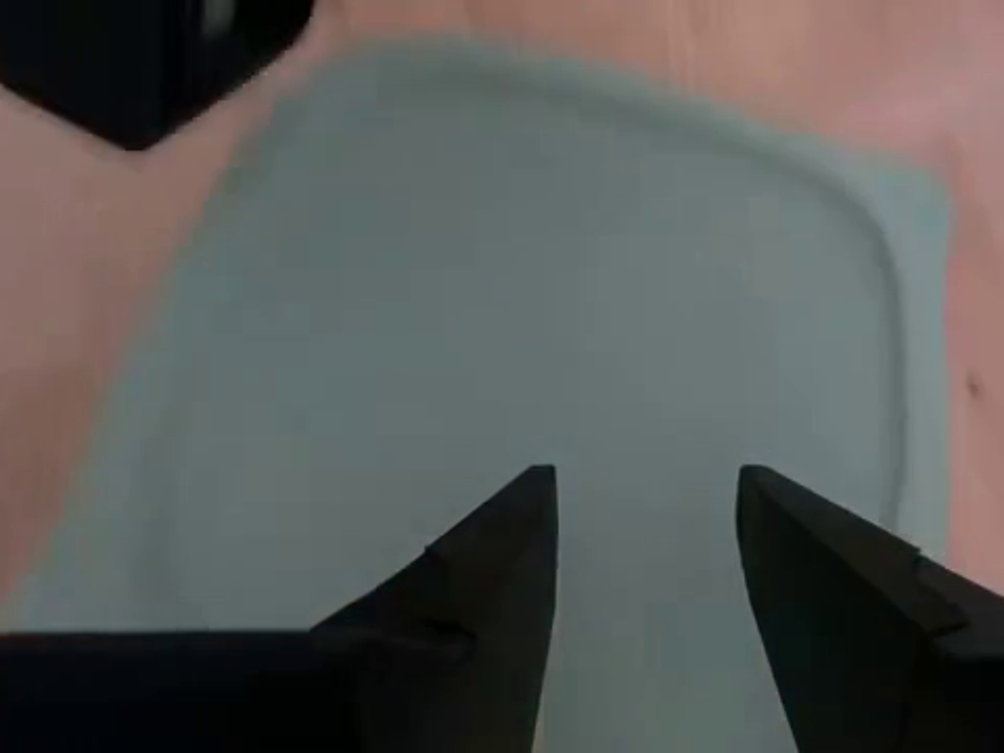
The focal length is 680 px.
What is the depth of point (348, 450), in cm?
19.4
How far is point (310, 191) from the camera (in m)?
0.218
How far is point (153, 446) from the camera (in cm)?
18.7
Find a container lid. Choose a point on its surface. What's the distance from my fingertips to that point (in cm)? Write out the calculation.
Where the fingertips would meet: pixel (647, 493), depth ≈ 10.9 cm
Container lid: pixel (536, 314), depth ≈ 21.4 cm
Ahead = object depth - fingertip depth = 21.4 - 10.9 = 10.5 cm
Right of the fingertips ≈ -2.5 cm
Down from the fingertips ≈ -3.8 cm
Straight-line distance = √(ahead² + right² + down²) = √(10.5² + (-2.5)² + (-3.8)²) = 11.4 cm
